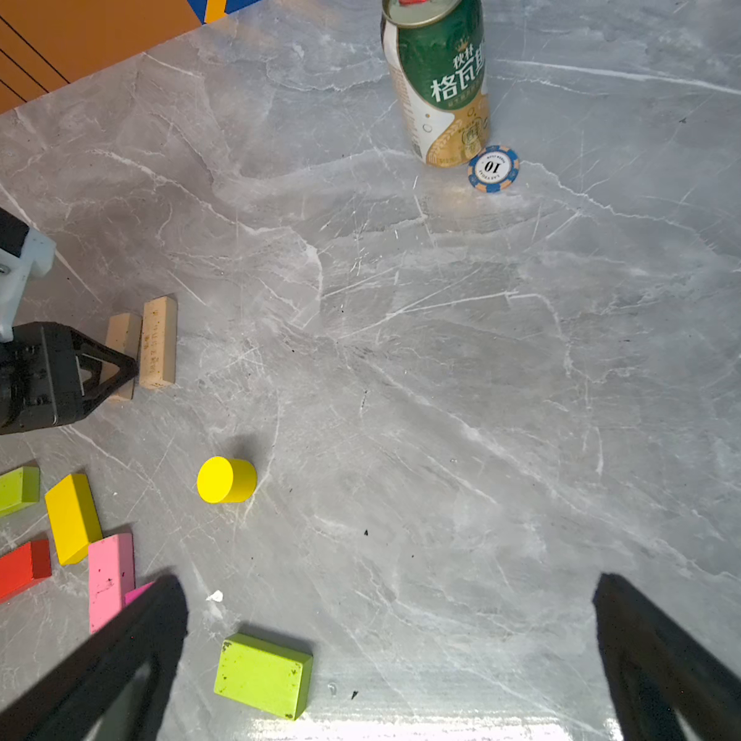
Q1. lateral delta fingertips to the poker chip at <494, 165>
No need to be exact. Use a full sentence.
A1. Compared with the fingertips, the poker chip at <494, 165> sits off to the side by 4 in to the right.

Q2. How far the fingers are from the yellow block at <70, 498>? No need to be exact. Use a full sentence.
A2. From the end effector fingertips to the yellow block at <70, 498> it is 15 in.

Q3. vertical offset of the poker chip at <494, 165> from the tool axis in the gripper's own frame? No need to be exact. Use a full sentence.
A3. From the hand camera's perspective, the poker chip at <494, 165> is offset from the gripper centerline by 3 in up.

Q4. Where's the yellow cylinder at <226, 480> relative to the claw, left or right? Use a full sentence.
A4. For alignment with the yellow cylinder at <226, 480>, the direction of travel is left.

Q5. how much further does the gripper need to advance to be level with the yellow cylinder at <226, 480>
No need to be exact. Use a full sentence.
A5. The fingertips would draw level with the yellow cylinder at <226, 480> after a forward move of 7 in.

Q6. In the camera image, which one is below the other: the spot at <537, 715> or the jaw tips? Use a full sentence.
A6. The spot at <537, 715> appears below the jaw tips in the camera image.

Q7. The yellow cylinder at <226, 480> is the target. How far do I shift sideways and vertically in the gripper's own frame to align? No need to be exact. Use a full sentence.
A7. It's 4 in to the left and 5 in down in the gripper's frame.

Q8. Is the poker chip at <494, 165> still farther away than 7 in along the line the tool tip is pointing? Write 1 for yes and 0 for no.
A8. 1

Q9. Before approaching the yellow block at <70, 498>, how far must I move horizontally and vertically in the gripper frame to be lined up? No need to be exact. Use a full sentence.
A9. It's 10 in to the left and 6 in down in the gripper's frame.

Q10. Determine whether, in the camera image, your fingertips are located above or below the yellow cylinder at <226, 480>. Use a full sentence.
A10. The fingertips appear below the yellow cylinder at <226, 480> in the camera image.

